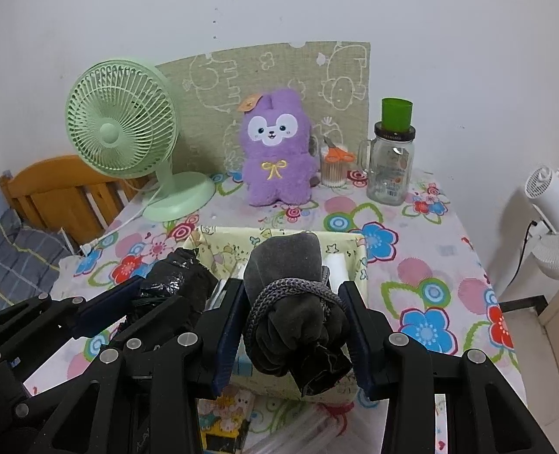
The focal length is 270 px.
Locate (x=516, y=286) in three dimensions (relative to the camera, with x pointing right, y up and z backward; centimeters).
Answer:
(100.2, -26.5, -78.4)

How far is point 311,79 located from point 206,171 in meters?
0.328

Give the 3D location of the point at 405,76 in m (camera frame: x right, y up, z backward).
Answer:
(0.245, 0.294, -0.423)

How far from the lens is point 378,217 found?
1.420 feet

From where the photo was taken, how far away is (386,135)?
38.0 centimetres

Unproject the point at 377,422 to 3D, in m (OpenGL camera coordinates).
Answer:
(0.092, -0.191, -0.197)

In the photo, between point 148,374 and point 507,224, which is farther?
point 507,224

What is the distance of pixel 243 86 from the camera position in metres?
0.486

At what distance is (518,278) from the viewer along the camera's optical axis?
2.458 ft

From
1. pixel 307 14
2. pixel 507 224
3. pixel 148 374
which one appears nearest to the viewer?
pixel 148 374

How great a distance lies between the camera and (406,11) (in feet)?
1.096

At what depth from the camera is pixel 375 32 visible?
378mm

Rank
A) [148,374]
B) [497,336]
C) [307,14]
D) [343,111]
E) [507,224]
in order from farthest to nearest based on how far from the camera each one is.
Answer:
[507,224], [343,111], [307,14], [497,336], [148,374]

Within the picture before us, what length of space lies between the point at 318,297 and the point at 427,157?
564 mm

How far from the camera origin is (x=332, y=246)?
278 mm

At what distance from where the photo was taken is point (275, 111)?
45.9 centimetres

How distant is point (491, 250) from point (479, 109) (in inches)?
18.67

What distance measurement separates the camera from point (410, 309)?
29.1 cm

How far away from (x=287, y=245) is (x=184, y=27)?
1.793 feet

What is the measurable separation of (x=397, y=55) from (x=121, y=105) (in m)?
0.488

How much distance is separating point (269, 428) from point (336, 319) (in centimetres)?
20.1

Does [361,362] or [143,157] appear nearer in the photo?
[361,362]

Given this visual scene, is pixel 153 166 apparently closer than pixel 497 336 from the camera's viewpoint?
No
